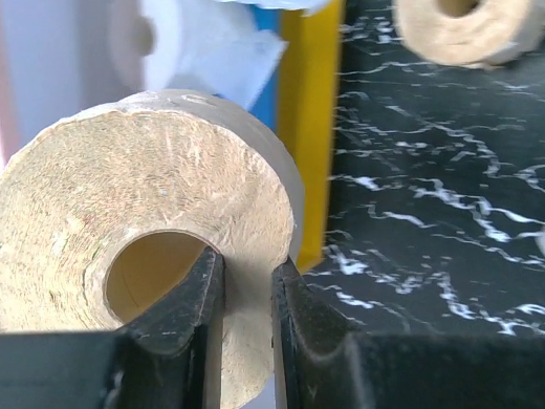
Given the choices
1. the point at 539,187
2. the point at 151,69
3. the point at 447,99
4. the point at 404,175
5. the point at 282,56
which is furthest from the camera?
the point at 282,56

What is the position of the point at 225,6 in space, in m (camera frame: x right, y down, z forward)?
(-0.043, -0.181, 0.373)

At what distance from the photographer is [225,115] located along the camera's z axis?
0.422ft

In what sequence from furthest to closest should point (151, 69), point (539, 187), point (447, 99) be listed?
point (447, 99) → point (539, 187) → point (151, 69)

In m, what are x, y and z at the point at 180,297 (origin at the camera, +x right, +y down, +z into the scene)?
(-0.022, 0.022, 0.096)

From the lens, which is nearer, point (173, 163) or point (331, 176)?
point (173, 163)

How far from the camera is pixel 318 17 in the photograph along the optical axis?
515mm

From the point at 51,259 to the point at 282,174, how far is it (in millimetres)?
75

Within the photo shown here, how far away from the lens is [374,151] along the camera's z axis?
52.3 cm

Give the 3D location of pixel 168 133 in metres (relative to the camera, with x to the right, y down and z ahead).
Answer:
(-0.029, -0.020, 0.113)

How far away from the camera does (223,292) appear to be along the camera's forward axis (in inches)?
3.95

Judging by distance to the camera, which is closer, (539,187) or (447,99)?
(539,187)

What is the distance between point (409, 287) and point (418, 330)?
6.0 centimetres

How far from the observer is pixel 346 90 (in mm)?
526

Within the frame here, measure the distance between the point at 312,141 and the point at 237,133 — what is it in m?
0.45

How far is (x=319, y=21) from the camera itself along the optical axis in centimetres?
51.6

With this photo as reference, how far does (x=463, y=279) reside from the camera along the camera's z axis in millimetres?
493

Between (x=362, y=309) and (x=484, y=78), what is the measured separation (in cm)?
33.6

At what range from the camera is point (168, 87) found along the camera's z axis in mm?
372

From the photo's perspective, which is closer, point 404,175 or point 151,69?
point 151,69

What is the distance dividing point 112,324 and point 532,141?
0.44 metres

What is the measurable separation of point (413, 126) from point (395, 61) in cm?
7.8

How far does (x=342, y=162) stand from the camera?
0.55 meters
